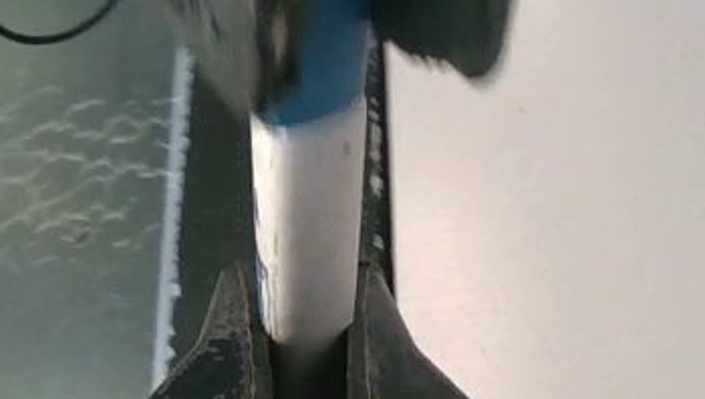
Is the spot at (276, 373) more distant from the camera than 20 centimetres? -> No
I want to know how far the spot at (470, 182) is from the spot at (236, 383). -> 31.9 centimetres
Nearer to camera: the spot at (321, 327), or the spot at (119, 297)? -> The spot at (321, 327)
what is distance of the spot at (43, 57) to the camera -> 57.8 centimetres
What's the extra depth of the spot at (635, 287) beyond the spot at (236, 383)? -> 25.9 centimetres
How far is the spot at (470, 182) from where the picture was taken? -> 40.3 centimetres
